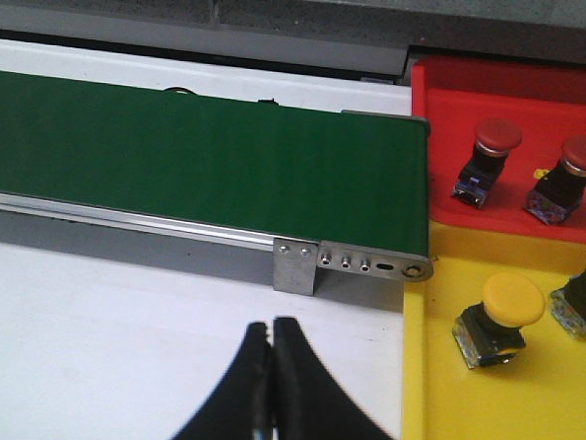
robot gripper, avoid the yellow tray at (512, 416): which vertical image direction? up
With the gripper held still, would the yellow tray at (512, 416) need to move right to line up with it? no
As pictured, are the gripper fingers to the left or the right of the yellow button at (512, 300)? left
